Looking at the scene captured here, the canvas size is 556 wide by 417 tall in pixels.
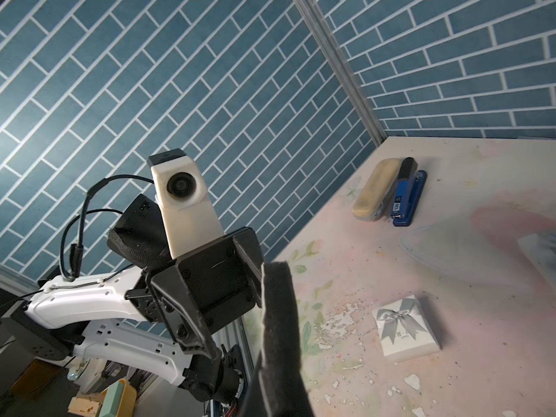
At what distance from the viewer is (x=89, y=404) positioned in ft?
2.23

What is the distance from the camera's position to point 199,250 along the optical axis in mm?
182

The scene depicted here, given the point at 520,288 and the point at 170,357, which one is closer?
the point at 520,288

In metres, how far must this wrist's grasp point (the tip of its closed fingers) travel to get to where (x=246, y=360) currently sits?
0.55

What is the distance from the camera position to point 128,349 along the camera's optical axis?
38.9cm

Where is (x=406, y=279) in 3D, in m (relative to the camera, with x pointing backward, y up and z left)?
(-0.441, -0.124, -0.238)

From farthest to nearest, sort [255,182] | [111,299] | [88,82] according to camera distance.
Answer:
[255,182]
[88,82]
[111,299]

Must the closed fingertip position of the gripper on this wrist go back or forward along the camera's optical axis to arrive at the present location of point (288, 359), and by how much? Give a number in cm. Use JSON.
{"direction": "back", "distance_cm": 2.1}

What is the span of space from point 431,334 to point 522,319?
4.27 inches

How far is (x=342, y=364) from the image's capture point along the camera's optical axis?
1.369 ft

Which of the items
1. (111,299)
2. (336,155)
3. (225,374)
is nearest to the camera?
(111,299)

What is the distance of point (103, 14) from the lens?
1.695 feet

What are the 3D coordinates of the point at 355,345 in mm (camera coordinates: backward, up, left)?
(-424, -233, -140)

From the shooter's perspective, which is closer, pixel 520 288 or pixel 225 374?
pixel 520 288

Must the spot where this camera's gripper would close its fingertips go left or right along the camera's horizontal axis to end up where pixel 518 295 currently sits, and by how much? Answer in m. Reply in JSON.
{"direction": "right", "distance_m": 0.332}

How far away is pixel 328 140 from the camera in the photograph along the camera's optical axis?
2.577 feet

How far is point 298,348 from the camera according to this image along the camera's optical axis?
0.08 meters

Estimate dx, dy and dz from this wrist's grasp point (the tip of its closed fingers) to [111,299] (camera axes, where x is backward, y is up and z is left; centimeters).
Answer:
(-22.5, -6.6, 23.2)

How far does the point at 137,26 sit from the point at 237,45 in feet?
0.76

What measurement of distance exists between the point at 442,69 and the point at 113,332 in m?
0.80

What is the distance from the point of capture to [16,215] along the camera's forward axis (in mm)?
548

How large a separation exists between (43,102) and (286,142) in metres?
0.60

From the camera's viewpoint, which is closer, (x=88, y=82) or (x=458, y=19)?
(x=458, y=19)

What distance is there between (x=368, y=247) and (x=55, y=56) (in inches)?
31.48

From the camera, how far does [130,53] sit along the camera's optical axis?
55.1cm

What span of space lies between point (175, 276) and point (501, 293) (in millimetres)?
436

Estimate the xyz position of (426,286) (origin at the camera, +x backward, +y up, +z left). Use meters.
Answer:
(-0.412, -0.127, -0.257)
